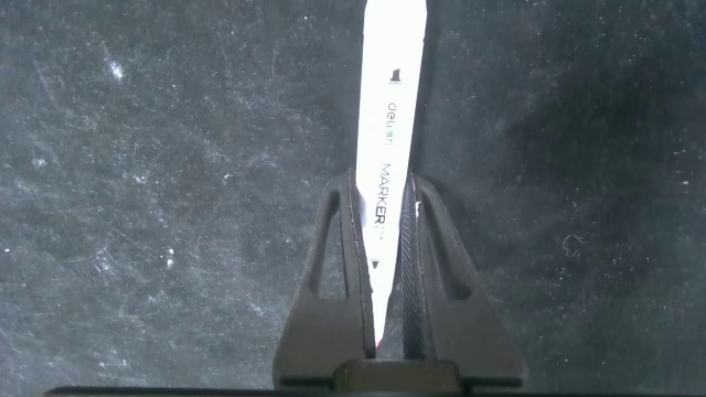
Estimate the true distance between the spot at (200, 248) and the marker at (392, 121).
That's roughly 0.090 meters.
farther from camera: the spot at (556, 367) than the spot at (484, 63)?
yes
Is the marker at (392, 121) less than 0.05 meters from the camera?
no
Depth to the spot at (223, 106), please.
The camera is 0.112 meters from the spot at (223, 106).
